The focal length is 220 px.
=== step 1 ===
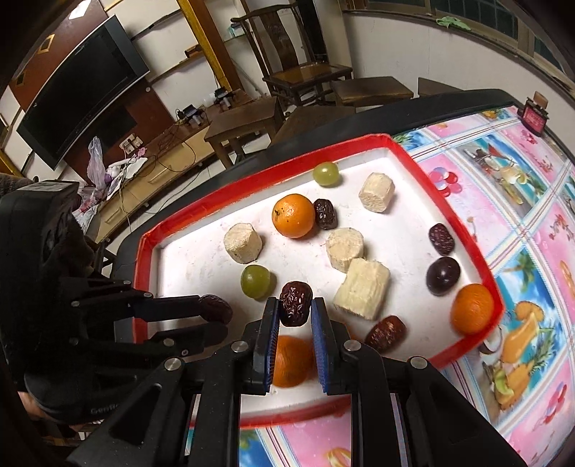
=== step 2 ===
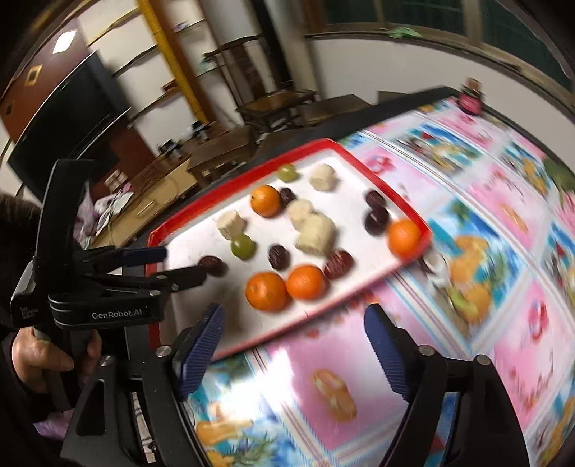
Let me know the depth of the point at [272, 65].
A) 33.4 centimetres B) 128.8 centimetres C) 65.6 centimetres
B
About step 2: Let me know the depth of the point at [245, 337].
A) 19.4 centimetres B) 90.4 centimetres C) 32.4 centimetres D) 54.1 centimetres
A
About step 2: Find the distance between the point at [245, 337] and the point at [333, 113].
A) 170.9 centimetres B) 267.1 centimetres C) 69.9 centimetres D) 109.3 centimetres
D
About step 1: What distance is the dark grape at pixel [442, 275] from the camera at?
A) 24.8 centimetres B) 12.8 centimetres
B
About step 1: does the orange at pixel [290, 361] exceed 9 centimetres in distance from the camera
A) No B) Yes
B
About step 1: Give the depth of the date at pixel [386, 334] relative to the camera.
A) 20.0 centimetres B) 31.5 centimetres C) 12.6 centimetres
C
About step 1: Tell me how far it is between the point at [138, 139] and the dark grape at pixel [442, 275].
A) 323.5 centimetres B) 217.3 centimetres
B
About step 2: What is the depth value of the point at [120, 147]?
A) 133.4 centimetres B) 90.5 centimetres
A
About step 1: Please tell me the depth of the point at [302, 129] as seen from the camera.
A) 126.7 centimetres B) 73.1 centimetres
B
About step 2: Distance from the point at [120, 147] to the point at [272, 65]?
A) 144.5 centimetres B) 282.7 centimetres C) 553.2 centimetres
A
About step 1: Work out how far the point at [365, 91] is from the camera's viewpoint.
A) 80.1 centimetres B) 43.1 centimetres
A
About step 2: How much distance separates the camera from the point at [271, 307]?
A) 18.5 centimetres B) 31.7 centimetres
A
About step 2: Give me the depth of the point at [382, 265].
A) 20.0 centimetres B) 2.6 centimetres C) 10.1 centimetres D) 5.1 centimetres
A
